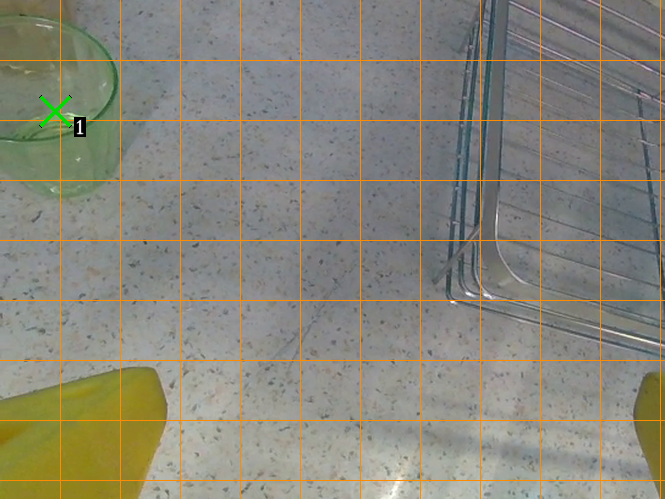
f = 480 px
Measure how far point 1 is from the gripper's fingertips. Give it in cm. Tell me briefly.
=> Close to 30.1cm.
